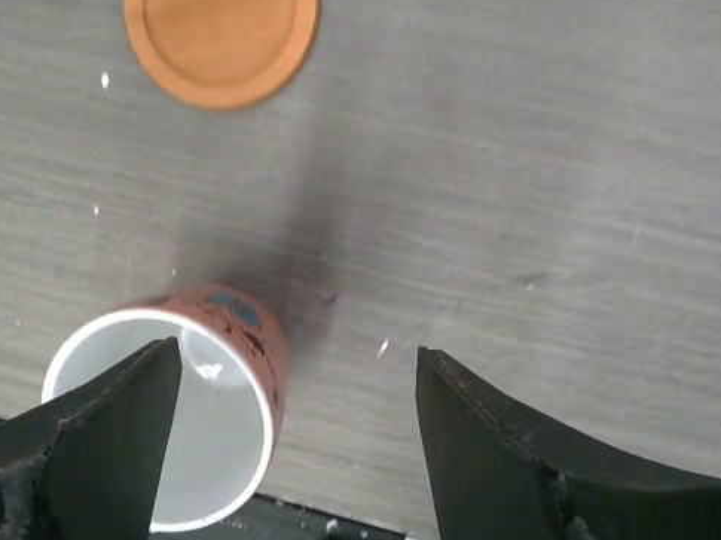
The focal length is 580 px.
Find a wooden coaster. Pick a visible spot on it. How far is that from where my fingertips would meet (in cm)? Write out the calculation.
Where the fingertips would meet: pixel (294, 360), depth ≈ 14.9 cm
Wooden coaster: pixel (222, 6), depth ≈ 25.7 cm
Forward = object depth - fingertip depth = 25.7 - 14.9 = 10.8 cm
Right of the fingertips ≈ -3.4 cm
Down from the fingertips ≈ -14.4 cm
Straight-line distance = √(forward² + right² + down²) = √(10.8² + (-3.4)² + (-14.4)²) = 18.3 cm
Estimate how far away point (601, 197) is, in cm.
25.9
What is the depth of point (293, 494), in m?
0.309
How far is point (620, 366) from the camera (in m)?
0.273
